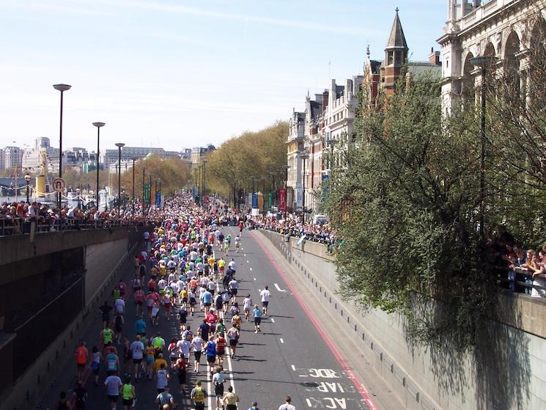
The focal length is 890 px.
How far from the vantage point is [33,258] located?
29.1 m

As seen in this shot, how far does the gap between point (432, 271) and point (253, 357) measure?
11.9 meters

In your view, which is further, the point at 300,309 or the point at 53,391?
the point at 300,309

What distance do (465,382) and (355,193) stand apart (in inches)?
252

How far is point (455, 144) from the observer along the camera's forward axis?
2142 centimetres

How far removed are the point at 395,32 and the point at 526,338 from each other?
2020 inches

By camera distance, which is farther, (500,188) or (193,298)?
(193,298)

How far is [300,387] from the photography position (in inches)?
1045

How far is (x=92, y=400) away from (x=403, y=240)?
32.3 ft

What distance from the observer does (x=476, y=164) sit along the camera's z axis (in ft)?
69.5

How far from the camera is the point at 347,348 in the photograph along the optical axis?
32625 millimetres

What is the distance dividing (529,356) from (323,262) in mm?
27563

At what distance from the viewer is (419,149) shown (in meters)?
21.6

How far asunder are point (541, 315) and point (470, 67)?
30.2 meters

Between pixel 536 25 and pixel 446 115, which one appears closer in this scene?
pixel 536 25

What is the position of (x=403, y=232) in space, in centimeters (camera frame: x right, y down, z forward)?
(314, 65, 2133)

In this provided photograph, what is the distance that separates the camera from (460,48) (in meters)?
45.6

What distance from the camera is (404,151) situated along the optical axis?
21.6 m

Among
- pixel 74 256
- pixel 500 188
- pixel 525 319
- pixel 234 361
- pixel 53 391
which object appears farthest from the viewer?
pixel 74 256

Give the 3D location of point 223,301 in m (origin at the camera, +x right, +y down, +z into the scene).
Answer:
(-2.10, 4.14, 38.00)

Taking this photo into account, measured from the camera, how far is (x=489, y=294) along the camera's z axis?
19.0 m

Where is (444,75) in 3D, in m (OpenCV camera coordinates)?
(9.13, -6.91, 47.25)

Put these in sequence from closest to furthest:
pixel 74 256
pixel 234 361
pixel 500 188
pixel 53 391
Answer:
pixel 500 188, pixel 53 391, pixel 234 361, pixel 74 256
